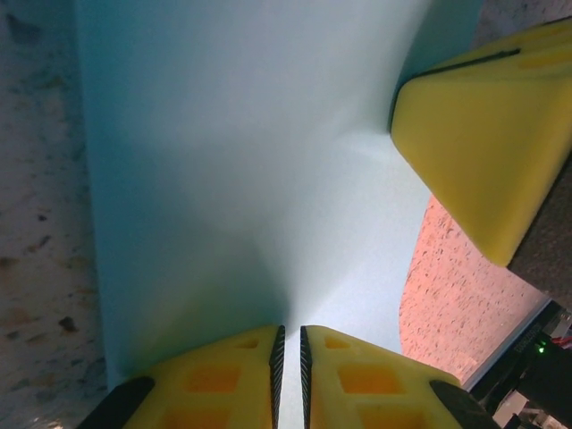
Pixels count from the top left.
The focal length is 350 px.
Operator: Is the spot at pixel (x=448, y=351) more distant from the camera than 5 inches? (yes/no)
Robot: yes
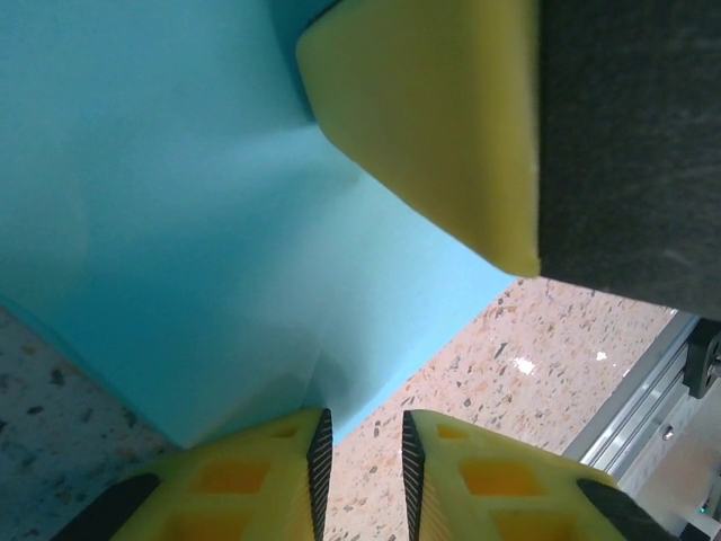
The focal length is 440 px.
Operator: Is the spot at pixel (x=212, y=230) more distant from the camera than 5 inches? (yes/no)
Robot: no
